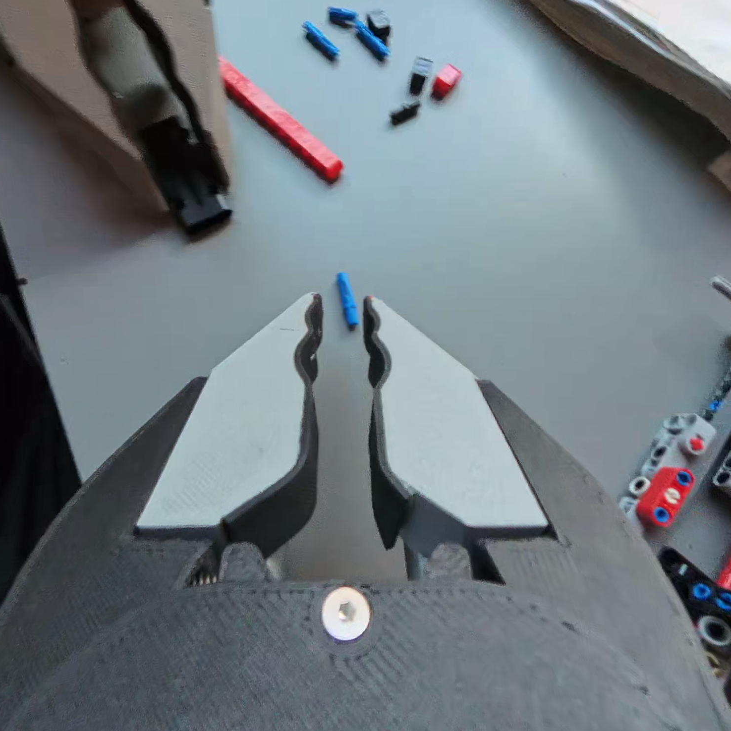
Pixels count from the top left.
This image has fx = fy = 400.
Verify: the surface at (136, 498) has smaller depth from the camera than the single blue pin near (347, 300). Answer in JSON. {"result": true}
